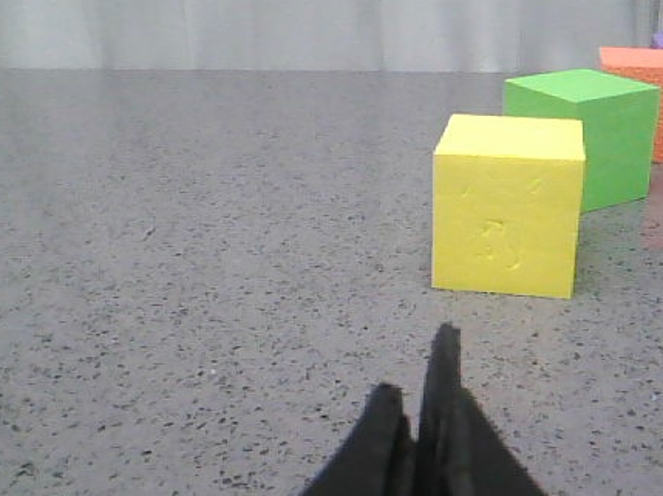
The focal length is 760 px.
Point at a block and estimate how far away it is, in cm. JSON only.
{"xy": [509, 172], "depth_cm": 30.1}
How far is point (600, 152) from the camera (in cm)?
39.8
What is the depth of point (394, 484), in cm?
9.4
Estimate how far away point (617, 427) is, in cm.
24.3
